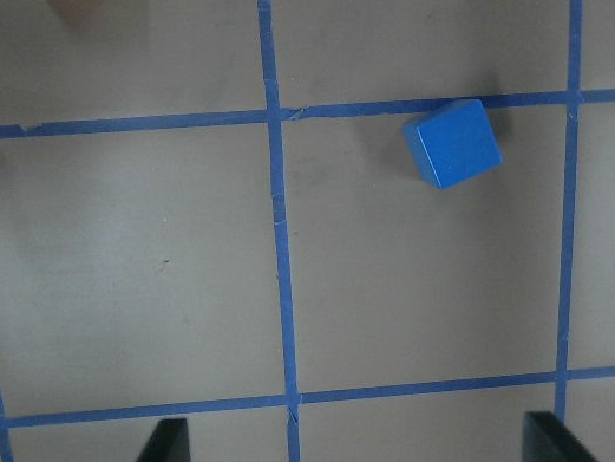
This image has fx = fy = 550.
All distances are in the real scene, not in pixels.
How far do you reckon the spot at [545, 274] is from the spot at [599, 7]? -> 22 cm
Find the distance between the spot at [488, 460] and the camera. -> 49 cm
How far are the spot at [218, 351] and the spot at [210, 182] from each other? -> 14 cm
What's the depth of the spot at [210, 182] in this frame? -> 43 cm
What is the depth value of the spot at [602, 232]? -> 45 cm
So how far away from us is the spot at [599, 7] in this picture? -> 41 cm
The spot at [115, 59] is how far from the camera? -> 41 cm
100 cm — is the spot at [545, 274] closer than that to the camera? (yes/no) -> yes
